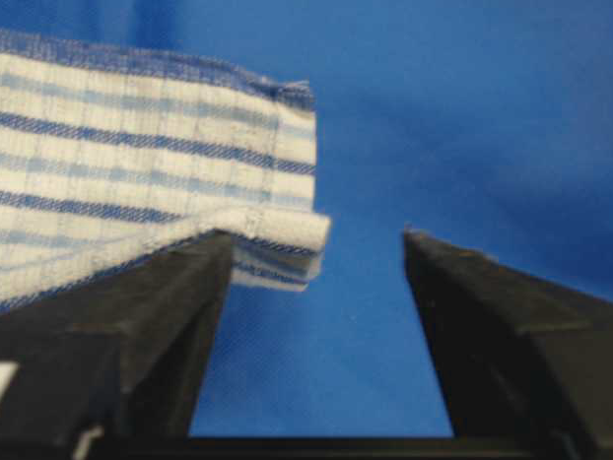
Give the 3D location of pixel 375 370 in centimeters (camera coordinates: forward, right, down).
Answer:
(23.7, 2.6, 5.3)

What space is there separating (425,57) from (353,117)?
0.045m

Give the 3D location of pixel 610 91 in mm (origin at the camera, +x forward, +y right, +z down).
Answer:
(290, 141, -64)

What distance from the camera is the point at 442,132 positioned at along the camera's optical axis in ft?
0.865

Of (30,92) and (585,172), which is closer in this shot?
(30,92)

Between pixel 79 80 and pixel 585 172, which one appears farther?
pixel 585 172

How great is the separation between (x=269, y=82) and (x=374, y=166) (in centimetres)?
5.3

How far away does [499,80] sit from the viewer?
276 mm

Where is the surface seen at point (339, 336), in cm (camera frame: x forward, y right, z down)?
(23.6, 1.2, 4.0)

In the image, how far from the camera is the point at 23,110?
220 mm

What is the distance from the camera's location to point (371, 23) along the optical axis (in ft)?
0.871

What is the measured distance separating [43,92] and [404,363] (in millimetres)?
167

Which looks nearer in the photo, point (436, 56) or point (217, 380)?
point (217, 380)

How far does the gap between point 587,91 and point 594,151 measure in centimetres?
2.9

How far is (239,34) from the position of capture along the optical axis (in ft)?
0.816

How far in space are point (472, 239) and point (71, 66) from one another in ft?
0.556

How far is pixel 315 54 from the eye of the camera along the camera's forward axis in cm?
25.6

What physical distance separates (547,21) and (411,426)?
0.192m

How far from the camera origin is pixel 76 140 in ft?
0.729

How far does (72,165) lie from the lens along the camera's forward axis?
0.720ft

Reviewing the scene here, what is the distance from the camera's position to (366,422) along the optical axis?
233 mm
